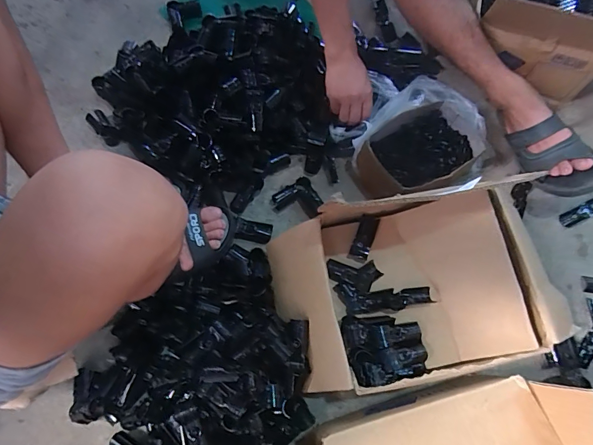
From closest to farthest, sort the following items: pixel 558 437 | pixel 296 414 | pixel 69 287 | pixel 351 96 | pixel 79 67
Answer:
1. pixel 69 287
2. pixel 558 437
3. pixel 296 414
4. pixel 351 96
5. pixel 79 67

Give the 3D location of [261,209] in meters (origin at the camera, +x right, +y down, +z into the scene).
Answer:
(-0.071, -0.025, 0.790)

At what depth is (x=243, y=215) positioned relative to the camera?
786 millimetres

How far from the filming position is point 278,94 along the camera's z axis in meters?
0.748

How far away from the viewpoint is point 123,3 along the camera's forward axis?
94.9cm

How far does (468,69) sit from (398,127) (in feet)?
0.546

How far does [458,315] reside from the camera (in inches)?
25.51

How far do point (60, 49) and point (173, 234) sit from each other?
80.0 centimetres

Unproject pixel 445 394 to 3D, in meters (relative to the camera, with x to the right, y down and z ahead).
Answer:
(0.214, 0.247, 0.562)

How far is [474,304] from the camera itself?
0.640 m

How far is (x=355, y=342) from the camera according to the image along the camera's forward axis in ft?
2.029

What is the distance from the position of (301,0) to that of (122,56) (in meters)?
0.450

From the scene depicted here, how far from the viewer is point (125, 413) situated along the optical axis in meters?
0.620

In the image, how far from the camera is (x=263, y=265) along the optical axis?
69.4 centimetres

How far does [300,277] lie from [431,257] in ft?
0.741

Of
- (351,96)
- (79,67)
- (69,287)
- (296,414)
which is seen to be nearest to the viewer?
(69,287)

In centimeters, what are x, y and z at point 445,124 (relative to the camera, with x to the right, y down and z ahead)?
(30.3, -19.8, 81.4)

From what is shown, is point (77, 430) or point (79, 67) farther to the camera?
point (79, 67)

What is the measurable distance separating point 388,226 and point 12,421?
28.43 inches

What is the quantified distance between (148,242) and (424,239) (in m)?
0.494

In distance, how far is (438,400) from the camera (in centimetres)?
55.5

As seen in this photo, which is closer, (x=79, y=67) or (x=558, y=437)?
(x=558, y=437)
